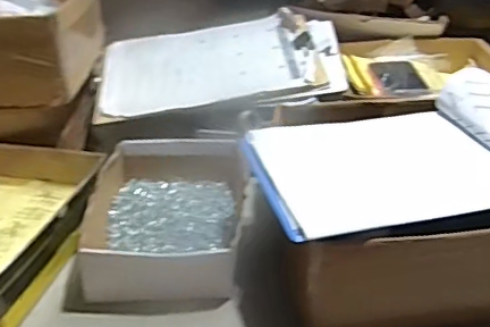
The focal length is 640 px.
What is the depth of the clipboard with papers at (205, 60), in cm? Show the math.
Edges: (100, 80), (338, 48)
Real span ≈ 36.8 cm
Span in the image = √((338 - 100)² + (80 - 48)²) = 240 px
Distance from the camera = focal length · real span / span in the image = 640 · 36.8 / 240 = 98.1 cm
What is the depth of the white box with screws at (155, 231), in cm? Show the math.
Edges: (80, 226), (238, 226)
Real span ≈ 19.4 cm
Span in the image = 238 - 80 = 158 px
Distance from the camera = focal length · real span / span in the image = 640 · 19.4 / 158 = 78.6 cm
